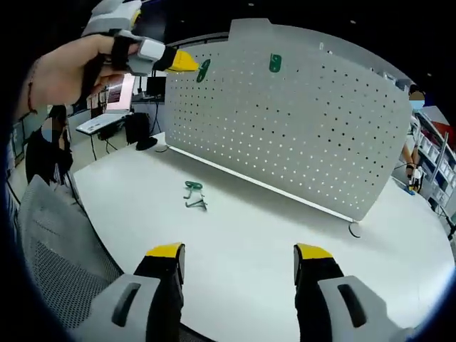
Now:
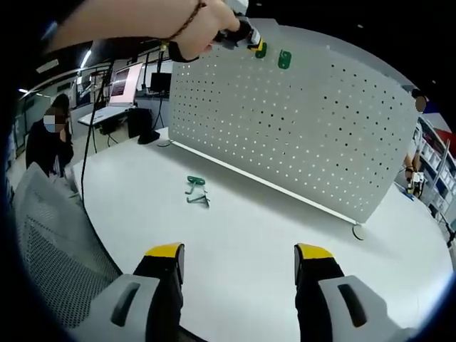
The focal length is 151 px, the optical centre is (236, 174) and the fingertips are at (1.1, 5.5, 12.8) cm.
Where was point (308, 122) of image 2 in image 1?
[301, 123]
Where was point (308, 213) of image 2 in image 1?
[304, 213]
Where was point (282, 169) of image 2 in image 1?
[277, 171]
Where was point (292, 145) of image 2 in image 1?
[286, 147]
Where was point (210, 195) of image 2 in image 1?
[207, 199]
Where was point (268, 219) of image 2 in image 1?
[265, 221]
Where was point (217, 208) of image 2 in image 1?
[215, 211]
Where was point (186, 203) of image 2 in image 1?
[184, 207]
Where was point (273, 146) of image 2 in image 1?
[268, 149]
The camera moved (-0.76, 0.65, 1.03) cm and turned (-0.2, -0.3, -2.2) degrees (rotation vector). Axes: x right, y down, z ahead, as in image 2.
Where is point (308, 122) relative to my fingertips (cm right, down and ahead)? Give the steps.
Match in image 1: (301, 123)
Lens distortion: too large to triangulate
Estimated depth ≈ 28.2 cm
Right of the camera ≈ 15.3 cm
Down from the camera ≈ -11.2 cm
From the fingertips = (right, down, depth) - fingertips = (15.3, -11.2, 28.2) - (1.1, 5.5, 12.8) = (14.2, -16.7, 15.4) cm
Between the fingers? no
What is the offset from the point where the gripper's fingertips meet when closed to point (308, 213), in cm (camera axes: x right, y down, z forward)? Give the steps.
Match in image 1: (304, 213)
Lens distortion: small
Without the rotation = (304, 213) rotated by (0.2, 0.3, 2.2) degrees = (303, 215)
Parallax in x = 303 - 308 = -5 px, too small to triangulate
Estimated depth ≈ 32.4 cm
Right of the camera ≈ 17.2 cm
Down from the camera ≈ 9.3 cm
From the fingertips = (right, down, depth) - fingertips = (17.2, 9.3, 32.4) - (1.1, 5.5, 12.8) = (16.1, 3.8, 19.6) cm
Between the fingers? no
